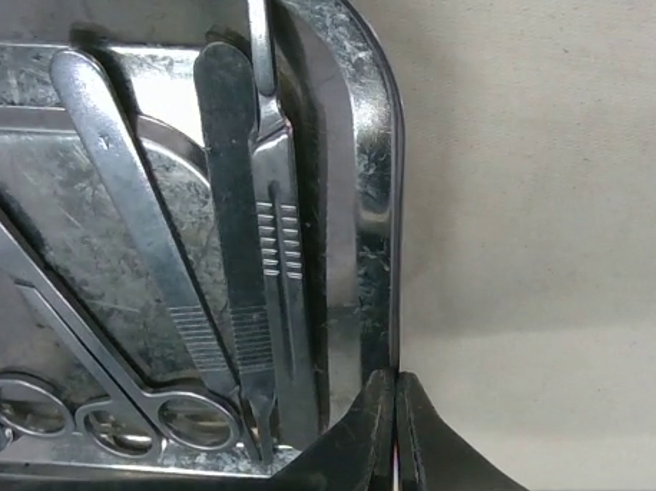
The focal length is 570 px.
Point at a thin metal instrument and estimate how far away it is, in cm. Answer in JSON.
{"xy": [272, 141], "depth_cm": 12.0}
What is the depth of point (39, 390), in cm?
17.6
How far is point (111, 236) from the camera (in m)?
0.141
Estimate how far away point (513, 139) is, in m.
0.125
